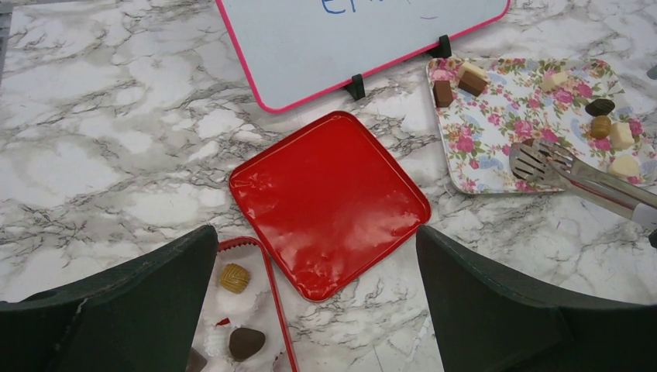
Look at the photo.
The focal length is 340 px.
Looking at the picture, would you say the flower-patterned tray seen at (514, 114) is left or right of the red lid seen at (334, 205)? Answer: right
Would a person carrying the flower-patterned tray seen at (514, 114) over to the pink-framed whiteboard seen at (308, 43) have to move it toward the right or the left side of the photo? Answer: left
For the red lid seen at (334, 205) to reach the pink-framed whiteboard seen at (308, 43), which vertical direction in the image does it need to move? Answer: up
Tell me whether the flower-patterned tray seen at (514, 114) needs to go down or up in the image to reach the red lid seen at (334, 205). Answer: down
